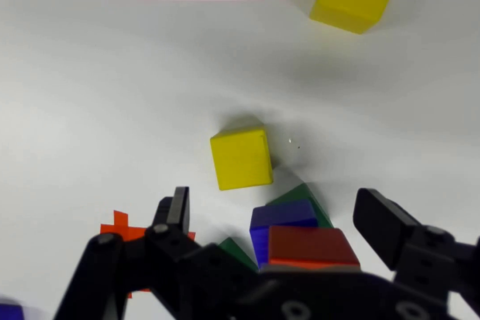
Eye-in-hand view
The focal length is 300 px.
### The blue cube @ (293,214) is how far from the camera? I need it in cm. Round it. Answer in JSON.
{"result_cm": 24}

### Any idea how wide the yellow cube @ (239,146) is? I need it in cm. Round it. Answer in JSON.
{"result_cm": 5}

